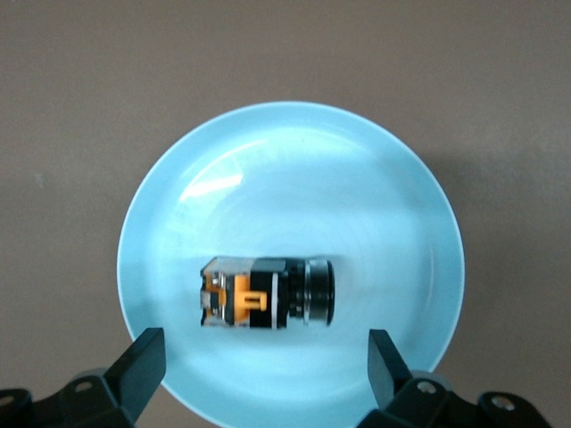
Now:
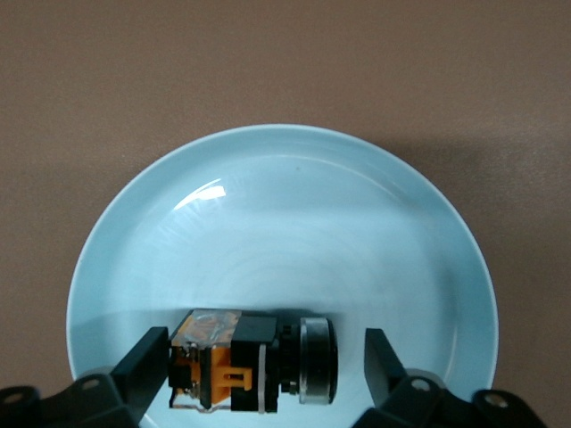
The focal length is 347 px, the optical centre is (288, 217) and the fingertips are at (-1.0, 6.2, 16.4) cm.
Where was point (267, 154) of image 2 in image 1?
[278, 129]
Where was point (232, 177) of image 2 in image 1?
[250, 148]
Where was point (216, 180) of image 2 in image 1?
[237, 149]
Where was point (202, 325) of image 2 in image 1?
[226, 264]
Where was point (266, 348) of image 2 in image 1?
[278, 277]
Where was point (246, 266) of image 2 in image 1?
[261, 220]
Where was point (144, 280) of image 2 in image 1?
[177, 232]
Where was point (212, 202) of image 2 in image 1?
[233, 169]
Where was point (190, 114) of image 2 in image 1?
[216, 96]
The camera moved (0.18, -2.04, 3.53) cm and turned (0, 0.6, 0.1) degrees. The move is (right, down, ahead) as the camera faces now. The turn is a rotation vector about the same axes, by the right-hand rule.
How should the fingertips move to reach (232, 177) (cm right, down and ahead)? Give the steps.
Same point in image 1: (250, 148)
Lens distortion: small
With the camera's turn undone = (250, 148) rotated by (0, -0.6, -0.1) degrees = (246, 148)
Shift in y = 148 − 177 = -29 px
Pixels from centre = 148 − 217 = -69 px
Depth = (focal length × move down − pixels from centre × move ahead) / shift = (347 × (-2.04) − (-69) × 3.53) / (-29) = (-707.88 − (-243.57)) / (-29) = -464.31 / (-29) = 16.0 cm
Right of the camera = (x − centre x) × depth / focal length = (232 − 288) × 16.0 / 347 = -2.6 cm
Down from the camera = (y − centre y) × depth / focal length = (177 − 217) × 16.0 / 347 = -1.8 cm
From the fingertips = (right, down, depth) − fingertips = (-2.6, -1.8, 16.0) − (-1.0, 6.2, 16.4) = (-1.6, -8.0, -0.4) cm
Would closing now pinch that exact spot? no
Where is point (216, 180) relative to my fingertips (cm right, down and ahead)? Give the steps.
Same point in image 1: (237, 149)
Lens distortion: small
With the camera's turn undone = (237, 149) rotated by (0, -0.6, -0.1) degrees = (233, 149)
Shift in y = 149 − 180 = -31 px
Pixels from centre = 149 − 217 = -68 px
Depth = (focal length × move down − pixels from centre × move ahead) / shift = (347 × (-2.04) − (-68) × 3.53) / (-31) = (-707.88 − (-240.04)) / (-31) = -467.84 / (-31) = 15.1 cm
Right of the camera = (x − centre x) × depth / focal length = (216 − 288) × 15.1 / 347 = -3.1 cm
Down from the camera = (y − centre y) × depth / focal length = (180 − 217) × 15.1 / 347 = -1.6 cm
From the fingertips = (right, down, depth) − fingertips = (-3.1, -1.6, 15.1) − (-1.0, 6.2, 16.4) = (-2.1, -7.8, -1.3) cm
Would closing now pinch that exact spot? no
